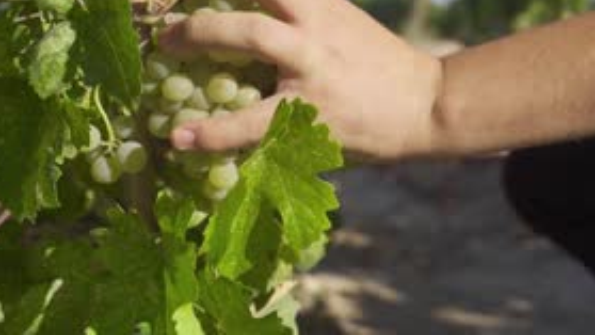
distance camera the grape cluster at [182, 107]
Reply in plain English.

The grape cluster at [182, 107] has a depth from the camera of 105.2 centimetres.

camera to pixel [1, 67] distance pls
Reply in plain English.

The depth at pixel [1, 67] is 101.3 centimetres.

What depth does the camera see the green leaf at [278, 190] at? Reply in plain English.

The green leaf at [278, 190] sits 99.8 centimetres from the camera.

